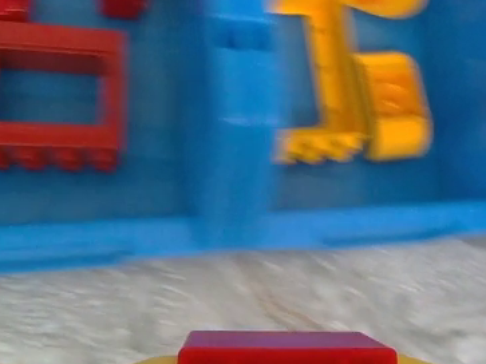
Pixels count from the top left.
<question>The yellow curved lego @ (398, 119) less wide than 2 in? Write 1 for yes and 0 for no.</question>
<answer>1</answer>
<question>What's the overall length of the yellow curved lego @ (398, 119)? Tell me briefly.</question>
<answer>Around 2 in long.</answer>
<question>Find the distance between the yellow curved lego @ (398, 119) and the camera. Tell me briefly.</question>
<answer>Estimated at 11 in.</answer>
